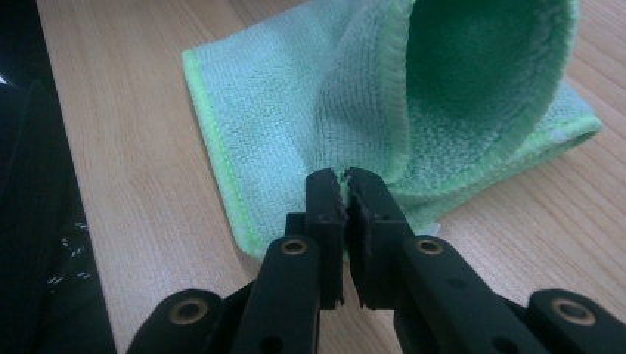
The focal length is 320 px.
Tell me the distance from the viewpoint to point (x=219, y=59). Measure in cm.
approx. 16.8 cm
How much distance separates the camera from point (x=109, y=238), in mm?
approx. 133 mm
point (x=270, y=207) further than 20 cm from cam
no
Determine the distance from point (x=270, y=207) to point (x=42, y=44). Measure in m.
approx. 0.207 m
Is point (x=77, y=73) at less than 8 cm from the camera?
no
